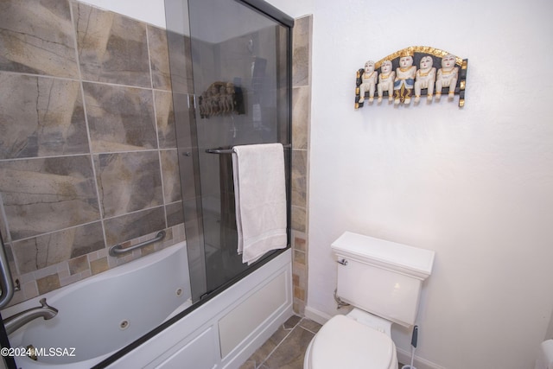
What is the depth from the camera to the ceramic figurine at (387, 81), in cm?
124.7
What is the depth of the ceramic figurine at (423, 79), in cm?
114.6
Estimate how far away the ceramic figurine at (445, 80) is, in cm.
110.0
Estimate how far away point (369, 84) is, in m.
1.298
